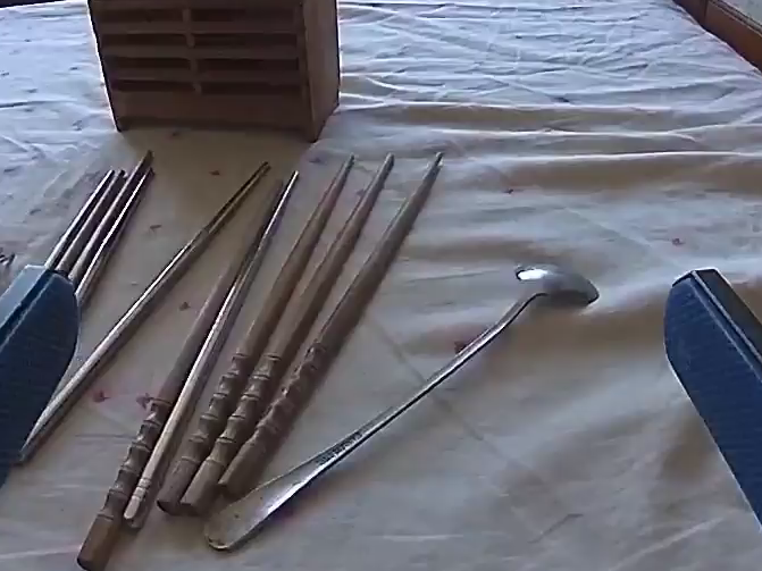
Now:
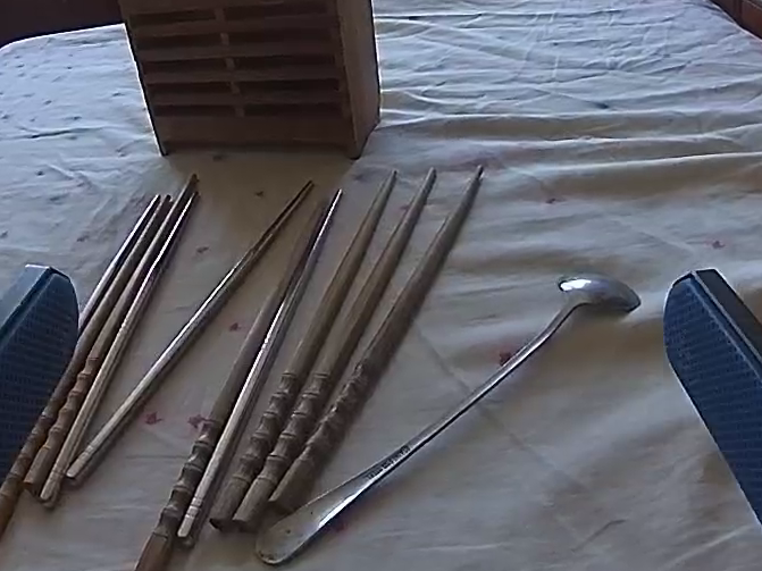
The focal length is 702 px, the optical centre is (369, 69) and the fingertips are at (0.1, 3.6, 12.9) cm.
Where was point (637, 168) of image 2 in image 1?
[598, 162]
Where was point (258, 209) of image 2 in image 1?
[213, 188]
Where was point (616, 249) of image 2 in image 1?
[574, 241]
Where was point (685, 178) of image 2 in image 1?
[646, 174]
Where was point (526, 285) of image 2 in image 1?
[483, 273]
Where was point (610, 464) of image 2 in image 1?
[569, 456]
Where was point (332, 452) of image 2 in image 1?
[282, 436]
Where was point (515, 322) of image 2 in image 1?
[471, 310]
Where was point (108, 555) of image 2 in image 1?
[53, 536]
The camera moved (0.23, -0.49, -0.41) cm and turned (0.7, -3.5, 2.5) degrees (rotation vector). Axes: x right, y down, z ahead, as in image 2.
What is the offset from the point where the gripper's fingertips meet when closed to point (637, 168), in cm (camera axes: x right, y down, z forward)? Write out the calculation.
Match in image 1: (598, 162)
Lens distortion: too large to triangulate
Estimated depth ≈ 35.3 cm
Right of the camera ≈ 14.3 cm
Down from the camera ≈ 5.3 cm
From the fingertips = (right, down, depth) - fingertips = (14.3, 5.3, 35.3) - (0.1, 3.6, 12.9) = (14.2, 1.7, 22.4) cm
Is that point where the fingertips would close? no
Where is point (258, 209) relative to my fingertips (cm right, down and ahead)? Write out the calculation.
Match in image 1: (213, 188)
Lens distortion: small
Corrected for the turn = (213, 188) rotated by (-0.7, 3.5, -2.5) degrees = (263, 201)
Shift in y = 201 - 209 = -8 px, too small to triangulate
Estimated depth ≈ 37.6 cm
Right of the camera ≈ -6.1 cm
Down from the camera ≈ 7.7 cm
From the fingertips = (right, down, depth) - fingertips = (-6.1, 7.7, 37.6) - (0.1, 3.6, 12.9) = (-6.2, 4.1, 24.7) cm
Is that point where the fingertips would close? no
